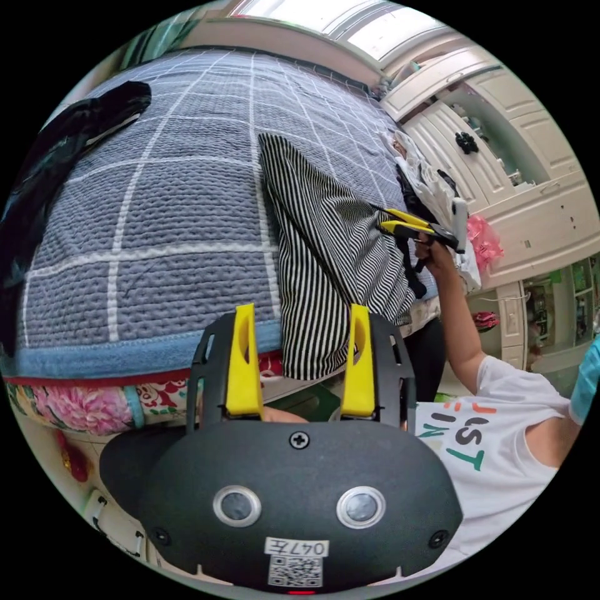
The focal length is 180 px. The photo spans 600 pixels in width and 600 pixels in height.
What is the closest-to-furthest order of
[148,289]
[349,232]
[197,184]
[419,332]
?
1. [148,289]
2. [197,184]
3. [349,232]
4. [419,332]

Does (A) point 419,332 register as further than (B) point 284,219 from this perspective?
Yes

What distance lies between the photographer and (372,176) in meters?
0.438

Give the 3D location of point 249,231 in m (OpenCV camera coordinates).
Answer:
(-0.065, -0.093, 0.203)

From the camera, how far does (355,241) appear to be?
0.266 meters

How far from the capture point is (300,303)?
0.186 metres

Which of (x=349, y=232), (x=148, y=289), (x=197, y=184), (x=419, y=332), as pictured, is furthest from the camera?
(x=419, y=332)

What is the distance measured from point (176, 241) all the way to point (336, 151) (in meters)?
0.479

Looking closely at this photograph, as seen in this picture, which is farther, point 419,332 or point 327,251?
point 419,332

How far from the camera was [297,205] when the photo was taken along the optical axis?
7.68 inches

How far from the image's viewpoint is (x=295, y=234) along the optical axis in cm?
19.6

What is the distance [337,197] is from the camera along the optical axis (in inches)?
10.33

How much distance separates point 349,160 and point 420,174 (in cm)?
34.7

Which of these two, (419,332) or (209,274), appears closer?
(209,274)

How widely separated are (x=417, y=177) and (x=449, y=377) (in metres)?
1.875

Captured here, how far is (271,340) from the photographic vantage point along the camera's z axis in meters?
0.190

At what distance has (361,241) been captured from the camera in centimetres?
26.9

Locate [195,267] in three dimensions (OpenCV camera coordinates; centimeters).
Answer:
(-11.3, -4.1, 16.4)

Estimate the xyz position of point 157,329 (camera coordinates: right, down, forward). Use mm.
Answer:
(-138, 22, 133)

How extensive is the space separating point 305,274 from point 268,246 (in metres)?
0.063

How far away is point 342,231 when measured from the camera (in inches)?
9.27

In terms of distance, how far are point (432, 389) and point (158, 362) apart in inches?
24.83

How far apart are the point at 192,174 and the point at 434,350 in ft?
2.285
